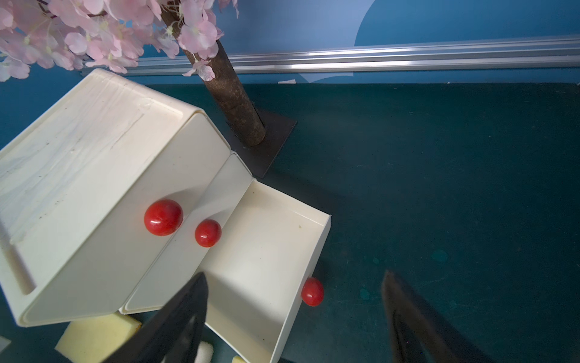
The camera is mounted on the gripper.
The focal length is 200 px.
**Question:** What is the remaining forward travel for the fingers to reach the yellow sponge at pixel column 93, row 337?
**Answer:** Roughly 113 mm

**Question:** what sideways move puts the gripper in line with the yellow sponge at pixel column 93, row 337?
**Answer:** 309 mm left

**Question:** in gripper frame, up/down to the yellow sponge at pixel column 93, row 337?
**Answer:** 269 mm down

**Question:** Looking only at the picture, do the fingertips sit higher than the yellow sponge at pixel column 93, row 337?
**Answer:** Yes

